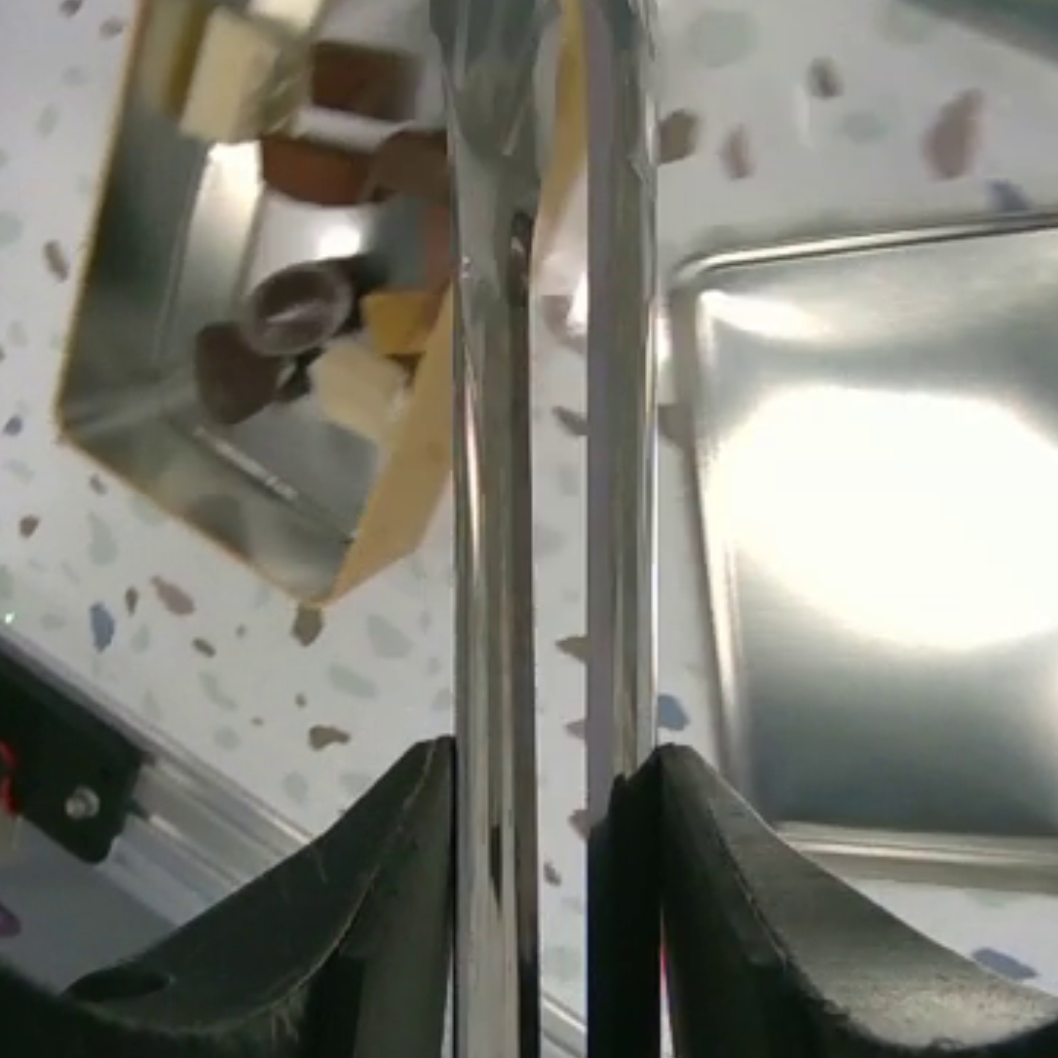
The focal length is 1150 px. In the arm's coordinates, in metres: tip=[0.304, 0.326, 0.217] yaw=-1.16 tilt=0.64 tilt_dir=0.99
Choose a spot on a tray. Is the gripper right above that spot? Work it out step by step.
Tray: at (910, 398)
Where the gripper would land: (555, 766)
Error right in the image ≈ 0.019 m
Error up in the image ≈ 0.020 m
Image right, in the arm's axes = (cos(yaw), sin(yaw)) = (cos(-1.16), sin(-1.16)) = (0.399, -0.917)
Image up, in the arm's axes = (-sin(yaw), cos(yaw)) = (0.917, 0.399)
Move = error right × image right + error up × image up = 0.019 × (0.399, -0.917) + 0.020 × (0.917, 0.399) = (0.026, -0.009) m
Target = tip + move = (0.304, 0.326) + (0.026, -0.009) = (0.330, 0.317) m
Distance to move = √(0.026² + (-0.009)²) = 0.028 m
Lined up (within 0.02 m)? 0.028 ≥ 0.02, so no
